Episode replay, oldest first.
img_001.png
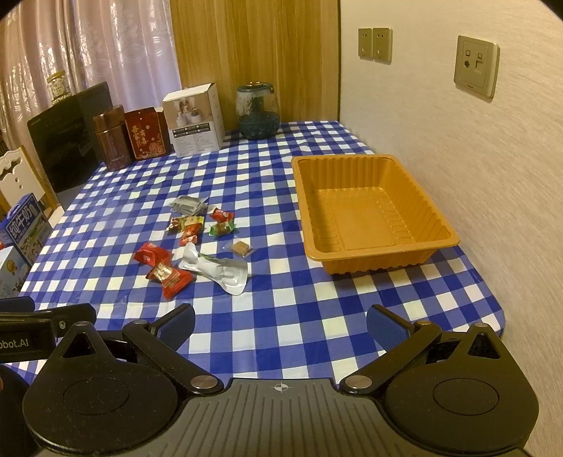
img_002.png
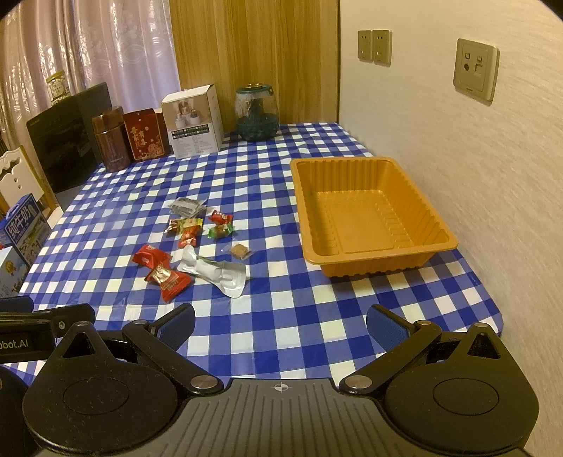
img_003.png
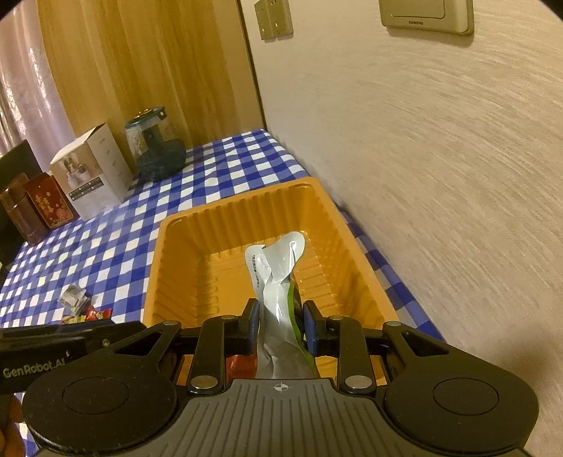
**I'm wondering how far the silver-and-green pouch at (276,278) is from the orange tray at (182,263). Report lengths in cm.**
roughly 21.3cm

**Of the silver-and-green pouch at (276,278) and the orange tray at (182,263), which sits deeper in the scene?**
the orange tray

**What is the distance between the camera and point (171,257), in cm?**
roughly 30.0cm

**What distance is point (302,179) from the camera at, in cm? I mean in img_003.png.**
roughly 34.1cm

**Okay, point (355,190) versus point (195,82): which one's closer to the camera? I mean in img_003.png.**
point (355,190)

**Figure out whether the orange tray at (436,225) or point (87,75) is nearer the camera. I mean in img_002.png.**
the orange tray at (436,225)

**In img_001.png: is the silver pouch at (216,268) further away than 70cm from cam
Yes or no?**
no

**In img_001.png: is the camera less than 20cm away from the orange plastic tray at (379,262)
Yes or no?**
no

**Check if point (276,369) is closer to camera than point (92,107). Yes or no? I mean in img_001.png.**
yes

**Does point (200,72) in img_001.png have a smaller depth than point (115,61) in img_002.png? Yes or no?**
yes

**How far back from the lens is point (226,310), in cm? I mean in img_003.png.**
roughly 29.4cm

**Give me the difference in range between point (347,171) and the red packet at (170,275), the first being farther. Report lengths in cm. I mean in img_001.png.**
roughly 15.0cm

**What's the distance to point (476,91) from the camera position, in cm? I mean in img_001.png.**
roughly 25.6cm

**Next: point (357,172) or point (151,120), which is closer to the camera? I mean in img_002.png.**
point (357,172)

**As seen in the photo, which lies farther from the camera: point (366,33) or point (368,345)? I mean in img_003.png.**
point (366,33)

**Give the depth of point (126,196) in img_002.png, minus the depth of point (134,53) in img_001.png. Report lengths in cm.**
-56.0cm

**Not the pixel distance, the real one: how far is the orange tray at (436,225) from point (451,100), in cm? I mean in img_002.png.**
roughly 21.9cm

